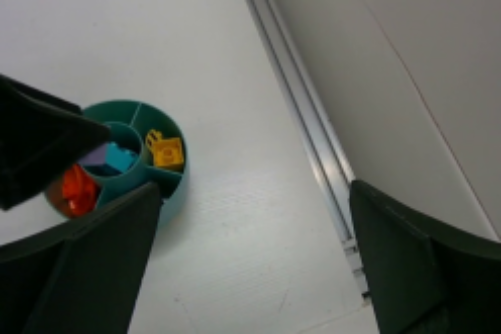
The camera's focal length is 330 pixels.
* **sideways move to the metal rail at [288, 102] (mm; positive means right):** +45
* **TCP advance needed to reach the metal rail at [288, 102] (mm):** 322
